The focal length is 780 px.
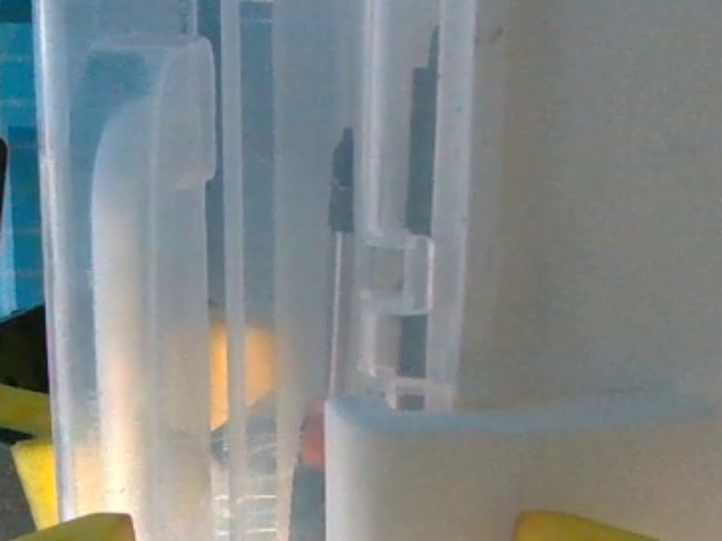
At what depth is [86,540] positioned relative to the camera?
0.080 meters

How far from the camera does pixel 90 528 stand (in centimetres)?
8.3

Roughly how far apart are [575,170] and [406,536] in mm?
47

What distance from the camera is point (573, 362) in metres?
0.097

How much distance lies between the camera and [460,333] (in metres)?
0.095

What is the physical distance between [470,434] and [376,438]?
0.011 m

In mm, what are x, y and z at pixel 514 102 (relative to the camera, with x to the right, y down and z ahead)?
(18, -20, 92)

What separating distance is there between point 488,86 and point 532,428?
0.040 metres

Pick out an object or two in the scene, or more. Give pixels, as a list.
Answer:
- clear lid (132, 16)

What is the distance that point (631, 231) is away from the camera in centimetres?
9.4

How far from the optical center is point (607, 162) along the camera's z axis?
0.093m

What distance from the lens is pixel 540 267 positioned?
0.311 ft

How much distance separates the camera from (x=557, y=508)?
0.091 metres

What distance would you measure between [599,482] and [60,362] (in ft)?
0.296

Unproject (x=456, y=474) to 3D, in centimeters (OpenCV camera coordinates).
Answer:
(1.1, 2.3, 9.0)
